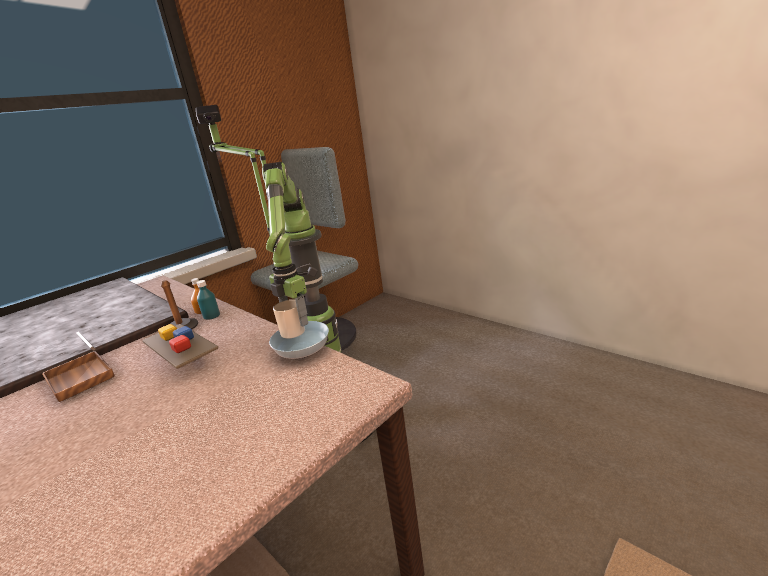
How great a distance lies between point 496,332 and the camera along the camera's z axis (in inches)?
101.39

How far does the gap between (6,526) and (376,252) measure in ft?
8.62

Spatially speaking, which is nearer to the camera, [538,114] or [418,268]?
[538,114]

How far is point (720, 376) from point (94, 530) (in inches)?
94.74

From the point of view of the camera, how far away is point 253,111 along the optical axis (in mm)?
2272

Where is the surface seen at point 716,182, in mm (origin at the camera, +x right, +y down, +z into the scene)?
(1352, -429, 1675)

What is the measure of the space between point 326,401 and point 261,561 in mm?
822

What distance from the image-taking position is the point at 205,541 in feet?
2.25

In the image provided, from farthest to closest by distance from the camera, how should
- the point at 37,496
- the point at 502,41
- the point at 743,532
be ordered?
the point at 502,41
the point at 743,532
the point at 37,496

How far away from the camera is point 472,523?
1441 millimetres

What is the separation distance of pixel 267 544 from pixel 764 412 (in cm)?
206.8

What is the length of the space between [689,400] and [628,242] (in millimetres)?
761

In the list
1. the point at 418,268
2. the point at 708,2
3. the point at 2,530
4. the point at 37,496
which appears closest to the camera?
the point at 2,530

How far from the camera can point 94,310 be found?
5.368 feet

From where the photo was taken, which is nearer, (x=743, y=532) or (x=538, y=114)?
(x=743, y=532)

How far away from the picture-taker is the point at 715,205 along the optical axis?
5.594 feet

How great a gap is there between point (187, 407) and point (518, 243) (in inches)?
75.98

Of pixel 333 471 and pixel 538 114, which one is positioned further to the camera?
pixel 538 114

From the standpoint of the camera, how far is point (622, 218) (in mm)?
1959

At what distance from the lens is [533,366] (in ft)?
7.26

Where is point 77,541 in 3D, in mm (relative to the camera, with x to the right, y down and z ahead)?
(-531, 440, 715)

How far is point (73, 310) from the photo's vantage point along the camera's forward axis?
1.67 metres

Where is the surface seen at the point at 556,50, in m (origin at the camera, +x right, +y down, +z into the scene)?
(0.789, -1.086, 1.885)
